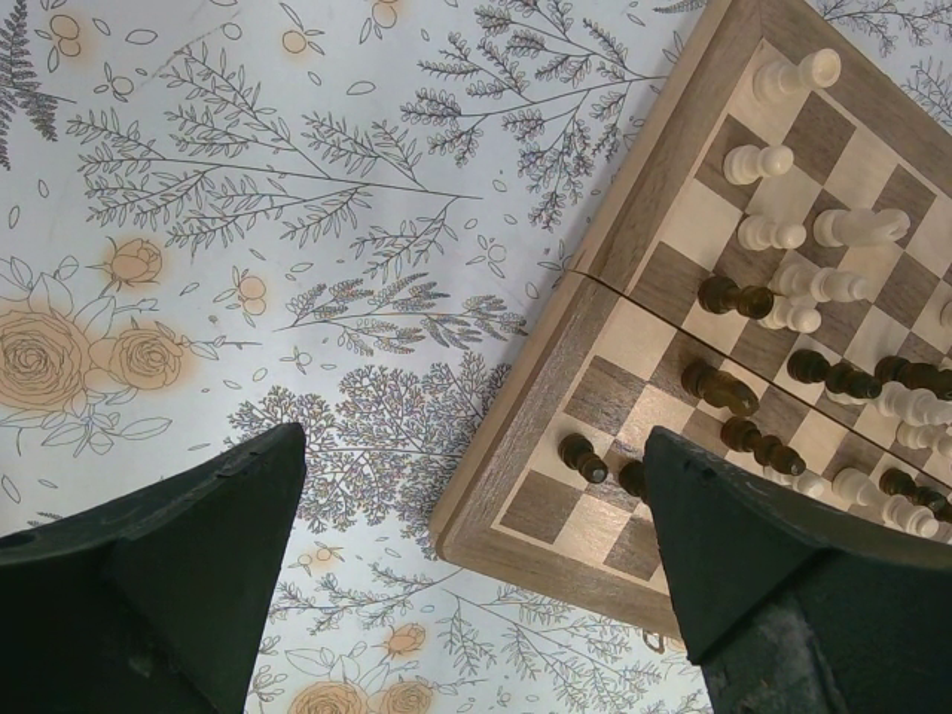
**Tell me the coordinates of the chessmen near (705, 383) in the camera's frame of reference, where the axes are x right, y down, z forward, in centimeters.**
(10.1, 0.9, 25.8)

